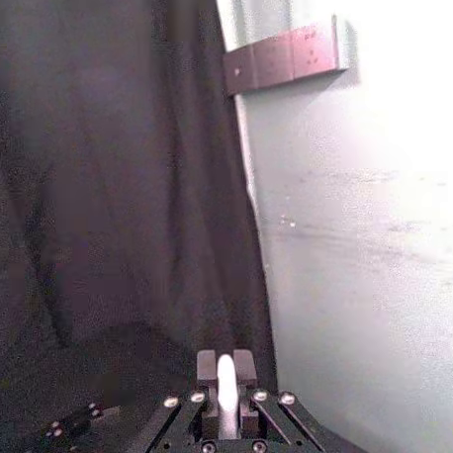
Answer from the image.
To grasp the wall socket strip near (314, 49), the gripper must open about 8.8 cm.
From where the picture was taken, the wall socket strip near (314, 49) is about 67.4 cm away.
